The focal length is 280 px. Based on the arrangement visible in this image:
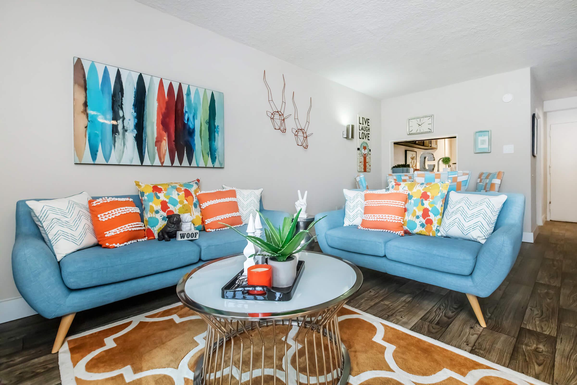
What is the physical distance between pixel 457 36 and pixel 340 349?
11.5 feet

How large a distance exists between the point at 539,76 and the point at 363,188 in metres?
3.34

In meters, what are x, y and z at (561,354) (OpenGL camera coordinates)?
(1.42, -0.84, -1.48)

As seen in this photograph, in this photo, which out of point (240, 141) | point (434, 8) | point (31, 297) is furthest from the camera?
point (240, 141)

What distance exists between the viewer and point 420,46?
133 inches

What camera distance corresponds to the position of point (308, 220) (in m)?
3.02

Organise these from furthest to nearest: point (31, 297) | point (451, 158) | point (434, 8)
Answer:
1. point (451, 158)
2. point (434, 8)
3. point (31, 297)

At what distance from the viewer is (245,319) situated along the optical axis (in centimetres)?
101

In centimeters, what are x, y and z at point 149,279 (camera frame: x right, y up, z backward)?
(-94, -59, -193)

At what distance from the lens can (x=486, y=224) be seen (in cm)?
204

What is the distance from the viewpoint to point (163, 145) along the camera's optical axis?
8.93 ft

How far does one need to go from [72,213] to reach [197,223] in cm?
93

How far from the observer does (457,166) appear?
15.9 feet

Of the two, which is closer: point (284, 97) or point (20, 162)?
point (20, 162)

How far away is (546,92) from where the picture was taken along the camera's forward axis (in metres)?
5.28

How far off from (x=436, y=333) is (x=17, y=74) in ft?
10.7

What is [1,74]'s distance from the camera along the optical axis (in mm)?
1949

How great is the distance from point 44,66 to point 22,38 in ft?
0.66

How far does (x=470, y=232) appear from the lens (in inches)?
82.4

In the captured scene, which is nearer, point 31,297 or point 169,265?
point 31,297

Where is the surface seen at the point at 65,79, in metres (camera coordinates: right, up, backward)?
(-1.72, 0.87, -2.20)

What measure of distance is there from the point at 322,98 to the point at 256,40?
146 cm

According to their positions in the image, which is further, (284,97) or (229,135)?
(284,97)
